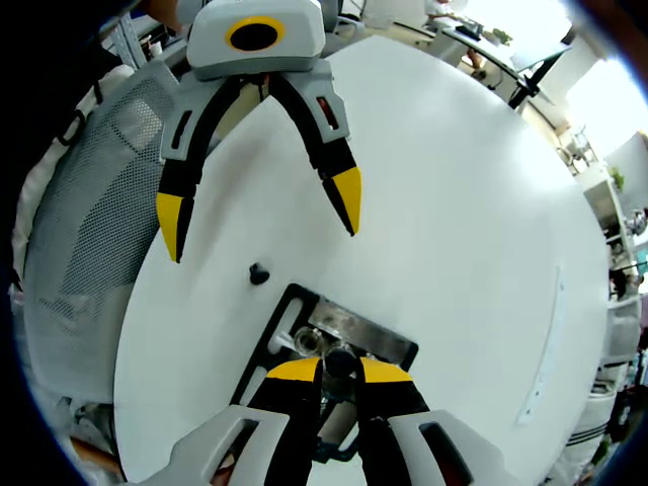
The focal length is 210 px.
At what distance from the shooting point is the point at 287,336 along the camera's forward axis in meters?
0.146

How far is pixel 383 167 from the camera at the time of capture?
0.232 m

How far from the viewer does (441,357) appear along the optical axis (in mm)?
191

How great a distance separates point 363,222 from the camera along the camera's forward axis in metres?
0.215

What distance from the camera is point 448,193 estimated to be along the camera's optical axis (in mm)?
234

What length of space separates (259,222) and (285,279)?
0.209 ft

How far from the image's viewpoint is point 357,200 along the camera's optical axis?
152 millimetres

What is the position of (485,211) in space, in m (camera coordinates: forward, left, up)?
(0.236, -0.207, 0.061)

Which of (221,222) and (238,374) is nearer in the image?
(238,374)

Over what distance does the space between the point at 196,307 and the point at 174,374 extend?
3.51 inches

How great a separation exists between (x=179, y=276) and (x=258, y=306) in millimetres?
96

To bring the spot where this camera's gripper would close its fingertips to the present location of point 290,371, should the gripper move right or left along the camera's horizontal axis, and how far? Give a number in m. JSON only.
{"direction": "left", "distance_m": 0.023}

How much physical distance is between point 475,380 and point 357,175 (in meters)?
0.264

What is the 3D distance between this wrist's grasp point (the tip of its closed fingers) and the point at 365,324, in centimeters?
3.4

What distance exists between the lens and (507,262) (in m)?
0.224

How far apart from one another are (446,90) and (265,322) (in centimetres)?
51.3

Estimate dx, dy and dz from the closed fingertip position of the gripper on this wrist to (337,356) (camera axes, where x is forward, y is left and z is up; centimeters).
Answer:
(-0.6, 0.2, 0.1)

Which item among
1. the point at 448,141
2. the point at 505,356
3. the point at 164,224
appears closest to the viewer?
the point at 164,224

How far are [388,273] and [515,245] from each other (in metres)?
0.218

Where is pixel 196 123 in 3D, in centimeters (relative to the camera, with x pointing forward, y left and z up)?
(9.1, 8.2, 8.0)

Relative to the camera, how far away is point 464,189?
23.9cm

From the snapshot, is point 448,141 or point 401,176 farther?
point 448,141

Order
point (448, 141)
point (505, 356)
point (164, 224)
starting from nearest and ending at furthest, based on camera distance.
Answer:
1. point (164, 224)
2. point (505, 356)
3. point (448, 141)

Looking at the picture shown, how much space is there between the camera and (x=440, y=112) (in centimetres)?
27.4

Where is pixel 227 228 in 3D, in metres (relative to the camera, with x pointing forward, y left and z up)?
(0.200, 0.109, 0.028)

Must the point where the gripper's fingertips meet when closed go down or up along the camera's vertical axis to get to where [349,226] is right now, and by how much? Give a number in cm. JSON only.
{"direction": "up", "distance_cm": 8.4}
